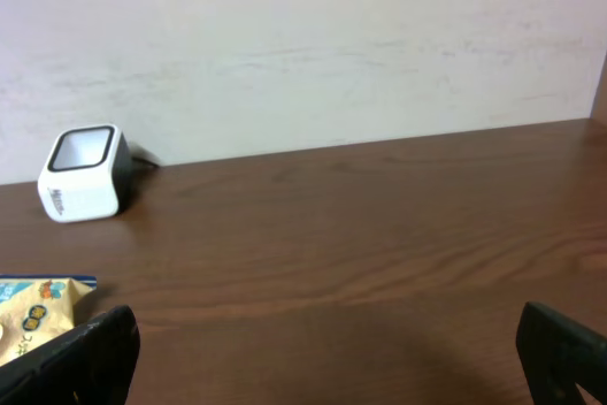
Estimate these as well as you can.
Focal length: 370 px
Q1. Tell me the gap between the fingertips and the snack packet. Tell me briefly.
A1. 303 millimeters.

